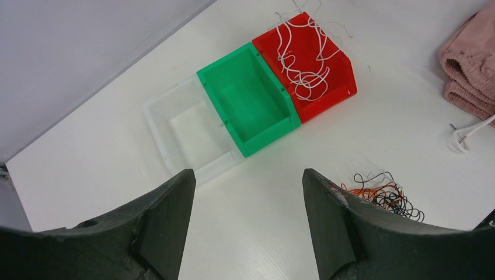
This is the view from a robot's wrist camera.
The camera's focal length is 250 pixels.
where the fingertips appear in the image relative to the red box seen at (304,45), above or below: below
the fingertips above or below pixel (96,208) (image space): above
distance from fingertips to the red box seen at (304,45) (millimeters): 422
